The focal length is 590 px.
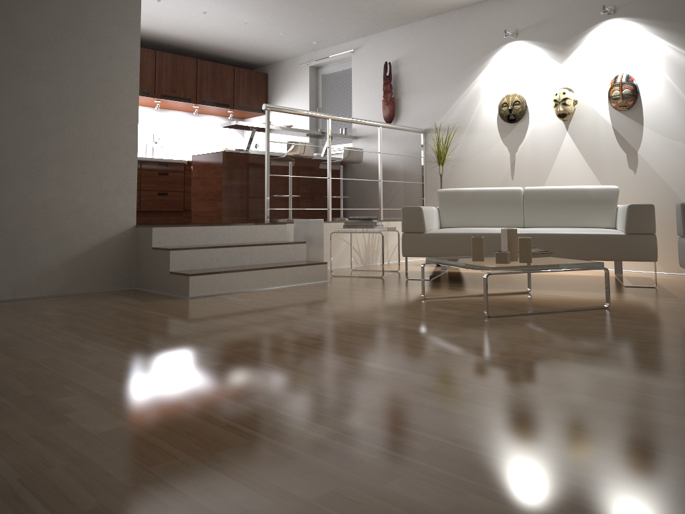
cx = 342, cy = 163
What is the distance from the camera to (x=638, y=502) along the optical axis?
41.8 inches

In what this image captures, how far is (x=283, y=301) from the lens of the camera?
3.53 metres

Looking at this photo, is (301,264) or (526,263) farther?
(301,264)

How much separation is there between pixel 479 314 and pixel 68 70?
309 centimetres

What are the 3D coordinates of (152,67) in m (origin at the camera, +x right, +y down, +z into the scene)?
(-2.48, -1.25, 7.65)

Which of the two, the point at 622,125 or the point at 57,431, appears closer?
the point at 57,431

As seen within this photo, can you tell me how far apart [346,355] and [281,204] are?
474 centimetres

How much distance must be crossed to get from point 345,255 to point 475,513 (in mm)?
4735

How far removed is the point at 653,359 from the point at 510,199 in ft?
9.37

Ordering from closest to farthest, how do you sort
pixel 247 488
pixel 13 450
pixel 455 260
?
pixel 247 488
pixel 13 450
pixel 455 260

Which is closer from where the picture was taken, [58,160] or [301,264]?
[58,160]

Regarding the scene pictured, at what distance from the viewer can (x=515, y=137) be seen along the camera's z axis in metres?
6.00

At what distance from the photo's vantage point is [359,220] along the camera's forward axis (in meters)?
5.00

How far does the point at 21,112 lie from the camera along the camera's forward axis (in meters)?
3.76

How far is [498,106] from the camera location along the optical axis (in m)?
6.12

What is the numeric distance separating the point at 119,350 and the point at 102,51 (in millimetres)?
2558

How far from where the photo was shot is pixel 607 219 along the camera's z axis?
4610 millimetres

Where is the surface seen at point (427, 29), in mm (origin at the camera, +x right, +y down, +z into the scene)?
(994, -1574, 6878)

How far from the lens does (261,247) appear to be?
4417mm

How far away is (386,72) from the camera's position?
7.16 meters

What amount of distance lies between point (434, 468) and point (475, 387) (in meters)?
0.59

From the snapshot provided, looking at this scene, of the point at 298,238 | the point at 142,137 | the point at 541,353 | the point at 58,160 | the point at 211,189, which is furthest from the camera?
the point at 142,137

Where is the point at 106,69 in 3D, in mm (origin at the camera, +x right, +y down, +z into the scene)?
(-1681, -669, 4176)
